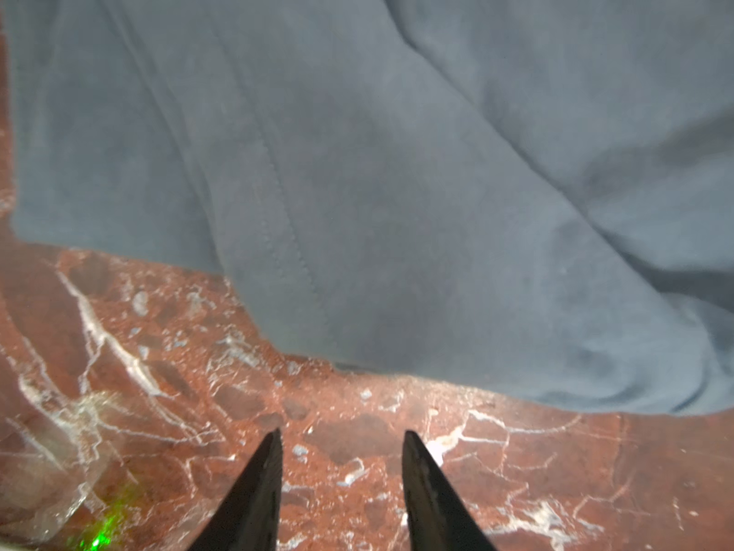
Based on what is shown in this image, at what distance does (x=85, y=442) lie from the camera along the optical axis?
123 millimetres

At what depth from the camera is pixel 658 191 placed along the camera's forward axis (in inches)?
4.05

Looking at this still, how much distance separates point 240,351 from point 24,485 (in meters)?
0.126

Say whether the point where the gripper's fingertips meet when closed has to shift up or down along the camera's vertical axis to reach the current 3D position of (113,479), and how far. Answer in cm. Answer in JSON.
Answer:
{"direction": "down", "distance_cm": 3.5}

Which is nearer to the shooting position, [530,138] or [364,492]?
[530,138]

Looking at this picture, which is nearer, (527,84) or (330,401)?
(527,84)

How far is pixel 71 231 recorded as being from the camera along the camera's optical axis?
0.315ft

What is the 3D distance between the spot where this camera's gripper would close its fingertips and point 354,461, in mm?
43

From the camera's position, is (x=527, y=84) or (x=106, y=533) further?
(x=106, y=533)

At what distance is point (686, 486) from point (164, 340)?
0.720ft

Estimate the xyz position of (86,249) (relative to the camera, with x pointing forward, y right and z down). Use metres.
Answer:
(0.099, -0.098, -0.009)

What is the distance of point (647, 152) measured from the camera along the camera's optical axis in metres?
0.100

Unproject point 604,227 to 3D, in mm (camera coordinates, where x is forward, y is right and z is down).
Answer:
(105, 75, -14)

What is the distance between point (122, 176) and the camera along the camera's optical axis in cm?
9.3

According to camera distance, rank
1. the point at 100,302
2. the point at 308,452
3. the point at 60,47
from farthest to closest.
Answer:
the point at 308,452 → the point at 100,302 → the point at 60,47

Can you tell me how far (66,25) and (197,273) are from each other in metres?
0.075

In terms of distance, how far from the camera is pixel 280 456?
0.293ft

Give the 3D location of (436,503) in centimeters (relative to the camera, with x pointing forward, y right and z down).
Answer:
(6.7, 1.4, 4.5)

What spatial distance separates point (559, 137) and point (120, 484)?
0.697ft

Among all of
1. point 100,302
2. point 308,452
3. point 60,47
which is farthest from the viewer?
point 308,452

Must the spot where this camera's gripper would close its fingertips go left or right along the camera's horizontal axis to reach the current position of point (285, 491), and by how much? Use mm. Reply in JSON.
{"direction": "left", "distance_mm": 27}

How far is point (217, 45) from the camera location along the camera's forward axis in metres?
0.084

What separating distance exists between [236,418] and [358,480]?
58 millimetres

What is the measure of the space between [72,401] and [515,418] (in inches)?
7.07

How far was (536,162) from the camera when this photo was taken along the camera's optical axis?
99 mm

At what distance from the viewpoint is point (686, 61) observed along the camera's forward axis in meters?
0.093

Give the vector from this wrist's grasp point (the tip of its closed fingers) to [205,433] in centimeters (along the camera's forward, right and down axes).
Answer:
(3.0, -5.9, 1.1)
